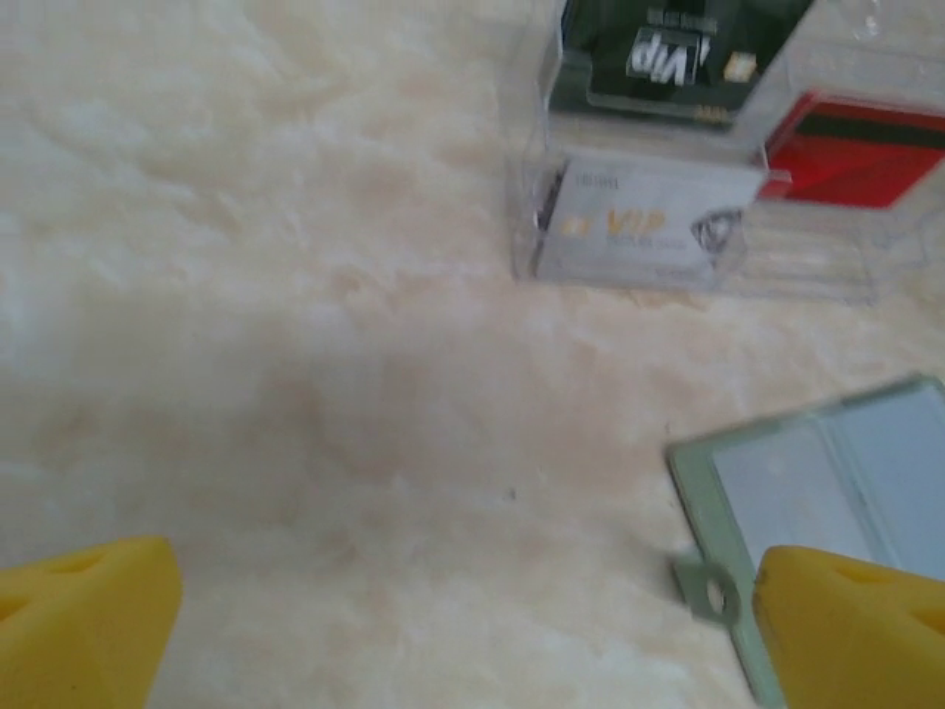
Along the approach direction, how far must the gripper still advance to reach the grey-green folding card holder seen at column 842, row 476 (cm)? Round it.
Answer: around 14 centimetres
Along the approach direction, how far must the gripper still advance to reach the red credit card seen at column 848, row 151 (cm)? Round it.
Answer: around 20 centimetres
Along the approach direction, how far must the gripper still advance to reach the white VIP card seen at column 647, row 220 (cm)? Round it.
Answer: around 18 centimetres
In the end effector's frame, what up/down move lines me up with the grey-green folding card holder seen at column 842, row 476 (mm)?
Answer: down by 85 millimetres
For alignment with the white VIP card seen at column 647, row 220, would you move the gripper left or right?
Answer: right
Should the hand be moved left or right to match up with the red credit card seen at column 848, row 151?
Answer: right
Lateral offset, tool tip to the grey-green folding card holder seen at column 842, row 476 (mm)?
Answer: right by 166 millimetres
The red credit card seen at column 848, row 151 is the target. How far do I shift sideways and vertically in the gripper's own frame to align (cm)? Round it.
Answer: right by 17 centimetres / up by 4 centimetres
